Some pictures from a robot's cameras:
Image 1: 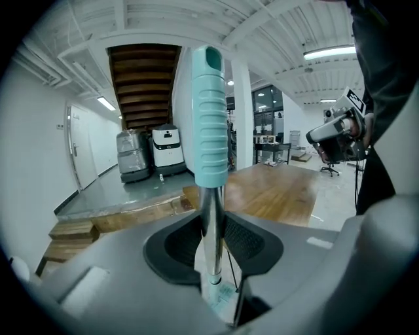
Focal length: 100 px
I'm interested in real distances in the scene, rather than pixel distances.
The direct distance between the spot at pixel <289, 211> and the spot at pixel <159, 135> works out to 2105 mm.
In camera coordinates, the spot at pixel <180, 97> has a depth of 1821 mm.
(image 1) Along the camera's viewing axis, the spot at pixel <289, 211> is 316 mm out.
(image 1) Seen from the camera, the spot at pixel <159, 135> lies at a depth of 1760 mm.
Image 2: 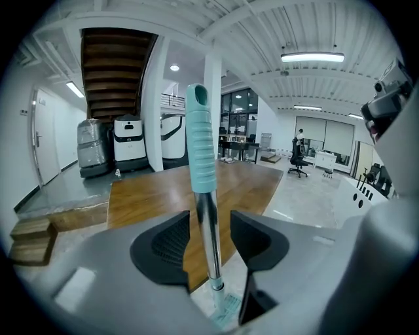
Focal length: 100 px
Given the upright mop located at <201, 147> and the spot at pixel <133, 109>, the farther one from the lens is the spot at pixel <133, 109>.
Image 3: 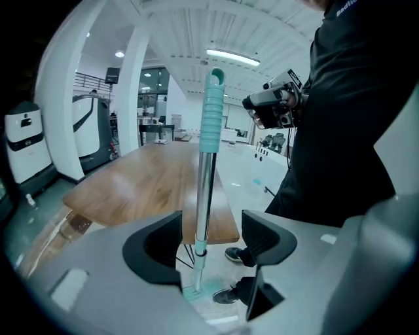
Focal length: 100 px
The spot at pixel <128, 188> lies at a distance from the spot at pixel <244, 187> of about 2057 mm.
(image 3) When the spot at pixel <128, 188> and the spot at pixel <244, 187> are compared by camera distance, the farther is the spot at pixel <244, 187>.
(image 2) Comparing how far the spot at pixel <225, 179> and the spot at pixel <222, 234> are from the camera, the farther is the spot at pixel <225, 179>.
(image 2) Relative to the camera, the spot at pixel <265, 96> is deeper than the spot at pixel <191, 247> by 2956 mm.
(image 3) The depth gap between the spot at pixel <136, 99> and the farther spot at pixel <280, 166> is 419 mm.
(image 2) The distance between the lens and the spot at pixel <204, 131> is 89 mm.
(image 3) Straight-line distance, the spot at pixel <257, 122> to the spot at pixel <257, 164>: 2123 mm.
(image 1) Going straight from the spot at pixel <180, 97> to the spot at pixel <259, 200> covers 2295 mm.
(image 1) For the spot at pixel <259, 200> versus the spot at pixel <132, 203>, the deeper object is the spot at pixel <132, 203>.
